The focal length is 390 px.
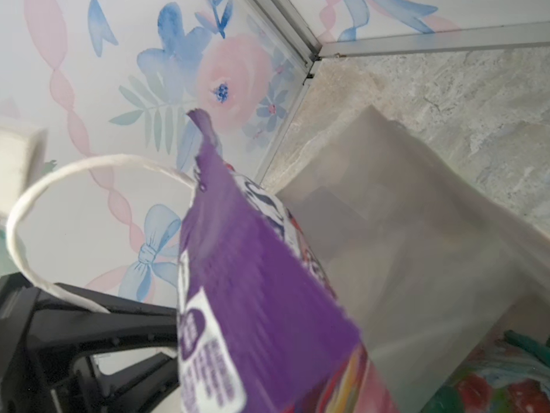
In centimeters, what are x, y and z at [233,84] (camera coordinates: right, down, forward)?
(-6.9, -17.3, 59.9)

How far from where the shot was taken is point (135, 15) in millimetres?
477

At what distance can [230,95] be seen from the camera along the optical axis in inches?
23.58

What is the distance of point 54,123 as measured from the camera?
0.432 m

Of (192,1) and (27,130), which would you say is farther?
(192,1)

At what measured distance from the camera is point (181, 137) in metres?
0.557

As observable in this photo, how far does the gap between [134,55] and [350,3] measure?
0.952 feet

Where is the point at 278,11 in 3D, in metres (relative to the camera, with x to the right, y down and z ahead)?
(-0.002, -0.269, 0.597)

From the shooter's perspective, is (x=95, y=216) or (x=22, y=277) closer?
(x=22, y=277)

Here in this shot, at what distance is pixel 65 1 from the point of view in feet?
1.371

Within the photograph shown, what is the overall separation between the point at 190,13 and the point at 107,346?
1.586 feet

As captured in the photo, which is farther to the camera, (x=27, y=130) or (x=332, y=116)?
(x=332, y=116)

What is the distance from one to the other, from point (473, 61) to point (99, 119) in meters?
0.427

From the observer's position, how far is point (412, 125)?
18.57 inches

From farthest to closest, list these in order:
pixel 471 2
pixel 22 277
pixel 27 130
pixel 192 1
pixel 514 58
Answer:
pixel 192 1 > pixel 471 2 > pixel 514 58 > pixel 22 277 > pixel 27 130

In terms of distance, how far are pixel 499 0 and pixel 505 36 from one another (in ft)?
0.113

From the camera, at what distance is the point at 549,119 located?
39.2cm

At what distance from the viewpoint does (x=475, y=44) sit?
474mm

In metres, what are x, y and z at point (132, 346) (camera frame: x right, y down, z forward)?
(-0.060, 0.054, 0.154)

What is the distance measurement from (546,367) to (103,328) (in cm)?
26.9

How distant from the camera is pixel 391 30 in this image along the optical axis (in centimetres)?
55.9

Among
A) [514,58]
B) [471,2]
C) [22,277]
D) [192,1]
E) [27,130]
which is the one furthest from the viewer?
[192,1]

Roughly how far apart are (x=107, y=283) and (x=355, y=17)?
0.483 meters
